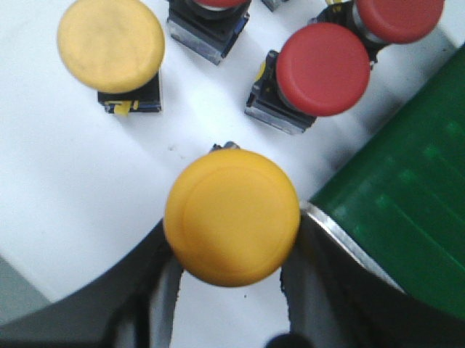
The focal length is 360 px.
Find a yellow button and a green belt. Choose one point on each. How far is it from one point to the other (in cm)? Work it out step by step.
Yellow button: pixel (231, 216), depth ≈ 10.0 cm
Green belt: pixel (407, 225), depth ≈ 15.1 cm
Offset across the image ≈ 7.4 cm
Depth offset = 15.1 - 10.0 = 5.1 cm
Straight-line distance = √(offset across the image² + depth offset²) = √(7.4² + 5.1²) = 9.0 cm
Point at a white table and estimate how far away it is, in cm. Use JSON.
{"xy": [65, 188], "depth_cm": 20.0}
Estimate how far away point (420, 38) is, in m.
0.150
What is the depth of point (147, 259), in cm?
9.0
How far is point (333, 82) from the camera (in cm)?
14.2
